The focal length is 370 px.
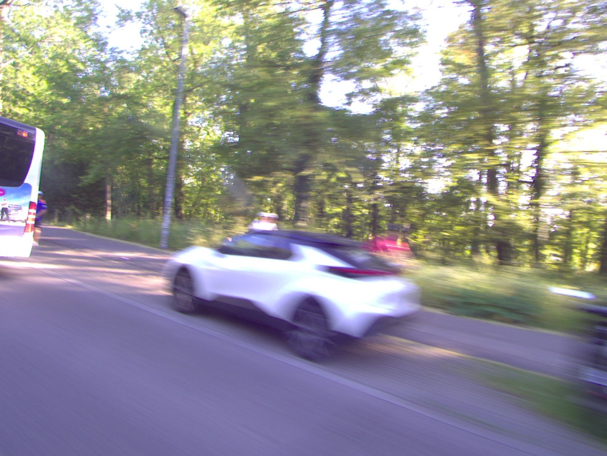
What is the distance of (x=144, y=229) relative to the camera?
15743 millimetres

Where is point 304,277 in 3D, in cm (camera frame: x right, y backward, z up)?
(2, -490, -62)

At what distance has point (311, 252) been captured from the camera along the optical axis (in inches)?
198

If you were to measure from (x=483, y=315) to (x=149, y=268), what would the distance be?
8.76 m

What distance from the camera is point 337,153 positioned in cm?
1028

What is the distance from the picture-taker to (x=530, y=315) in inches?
302

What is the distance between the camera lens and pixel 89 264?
34.4 feet

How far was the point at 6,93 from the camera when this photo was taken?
86.3 ft

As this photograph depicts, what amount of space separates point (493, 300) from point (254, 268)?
5.67 metres

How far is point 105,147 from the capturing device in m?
17.9

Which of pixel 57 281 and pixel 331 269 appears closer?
pixel 331 269

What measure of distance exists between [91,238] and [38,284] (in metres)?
10.1

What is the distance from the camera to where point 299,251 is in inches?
199

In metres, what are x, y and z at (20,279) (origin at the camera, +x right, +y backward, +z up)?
(-5.58, -7.68, -0.99)

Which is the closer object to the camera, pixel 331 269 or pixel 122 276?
pixel 331 269

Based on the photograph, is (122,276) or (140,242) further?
(140,242)

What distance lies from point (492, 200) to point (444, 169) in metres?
3.55

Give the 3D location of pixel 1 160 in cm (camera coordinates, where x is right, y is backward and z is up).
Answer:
(-502, -655, 107)

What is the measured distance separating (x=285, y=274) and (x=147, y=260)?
840 cm

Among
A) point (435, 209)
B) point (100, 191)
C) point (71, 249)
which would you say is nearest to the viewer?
point (71, 249)

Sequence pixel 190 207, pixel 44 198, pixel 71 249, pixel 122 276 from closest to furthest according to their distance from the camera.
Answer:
pixel 44 198, pixel 122 276, pixel 71 249, pixel 190 207

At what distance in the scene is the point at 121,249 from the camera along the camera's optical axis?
14.3 meters

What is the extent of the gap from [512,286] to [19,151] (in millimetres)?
10098
